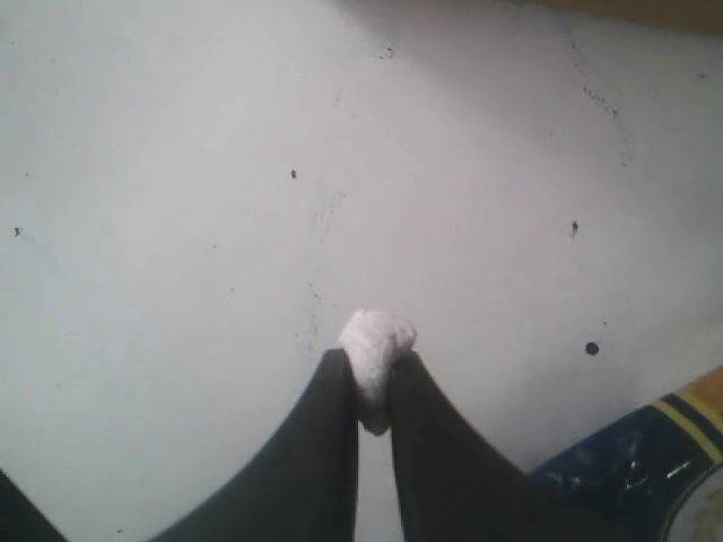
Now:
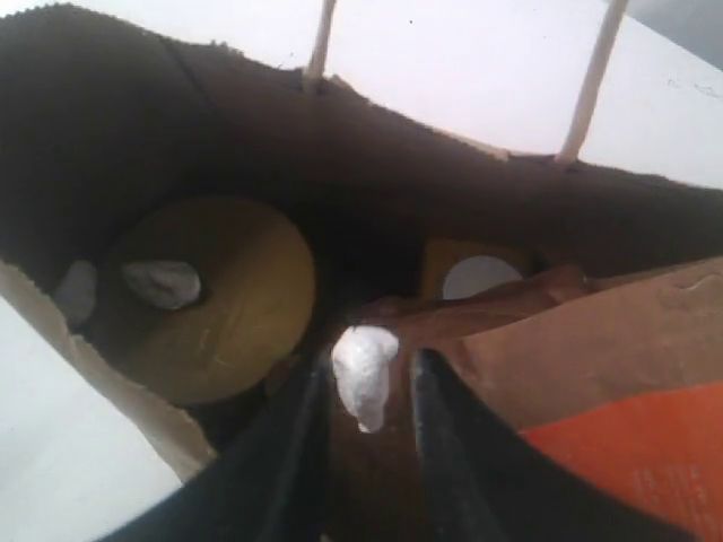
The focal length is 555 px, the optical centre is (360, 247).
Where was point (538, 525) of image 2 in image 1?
on the gripper
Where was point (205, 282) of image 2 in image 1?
out of view
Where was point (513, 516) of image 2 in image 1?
on the gripper
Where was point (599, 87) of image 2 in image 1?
out of view
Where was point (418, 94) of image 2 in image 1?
out of view
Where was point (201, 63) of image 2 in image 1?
out of view
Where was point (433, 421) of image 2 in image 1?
on the gripper
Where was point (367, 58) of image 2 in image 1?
out of view
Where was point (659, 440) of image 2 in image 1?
out of view
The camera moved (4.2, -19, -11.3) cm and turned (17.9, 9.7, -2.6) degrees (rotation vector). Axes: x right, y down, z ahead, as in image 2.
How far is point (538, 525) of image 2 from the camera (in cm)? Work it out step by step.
Match in image 1: it moves with the camera, so can't triangulate
Depth by eye ≈ 5.9 cm
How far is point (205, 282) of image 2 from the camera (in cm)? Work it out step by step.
Match in image 1: out of view, so can't triangulate
Depth by eye ≈ 23.4 cm
